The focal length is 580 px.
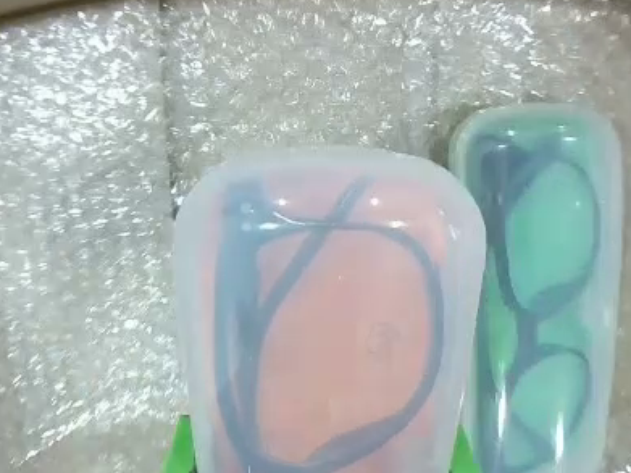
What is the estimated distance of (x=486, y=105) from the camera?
205mm

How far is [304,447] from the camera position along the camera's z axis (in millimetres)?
115

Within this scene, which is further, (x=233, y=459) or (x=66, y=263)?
(x=66, y=263)

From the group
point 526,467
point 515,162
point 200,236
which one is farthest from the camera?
point 526,467

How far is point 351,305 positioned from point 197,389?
0.119 ft

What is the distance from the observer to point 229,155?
0.21 m

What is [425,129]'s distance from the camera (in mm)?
207

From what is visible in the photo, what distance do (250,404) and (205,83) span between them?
129 mm

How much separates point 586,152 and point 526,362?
7.9 cm

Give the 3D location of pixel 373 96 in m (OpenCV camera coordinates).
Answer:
(0.020, -0.051, 0.205)

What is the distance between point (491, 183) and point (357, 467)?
112 mm

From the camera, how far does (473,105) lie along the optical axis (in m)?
0.20

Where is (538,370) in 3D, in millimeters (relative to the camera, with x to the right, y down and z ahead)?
(83, 48, 202)

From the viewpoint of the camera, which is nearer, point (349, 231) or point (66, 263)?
point (349, 231)

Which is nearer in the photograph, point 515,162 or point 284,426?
point 284,426

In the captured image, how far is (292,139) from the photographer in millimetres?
209

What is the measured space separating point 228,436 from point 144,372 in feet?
0.41

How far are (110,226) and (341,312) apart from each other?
0.436ft

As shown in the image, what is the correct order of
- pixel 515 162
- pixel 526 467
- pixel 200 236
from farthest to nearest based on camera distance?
pixel 526 467
pixel 515 162
pixel 200 236

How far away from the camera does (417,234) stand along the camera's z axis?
0.373 feet

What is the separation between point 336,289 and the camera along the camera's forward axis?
0.11m

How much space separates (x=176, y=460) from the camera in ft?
0.40

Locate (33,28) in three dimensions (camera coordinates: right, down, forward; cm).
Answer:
(-10.6, -8.1, 19.5)
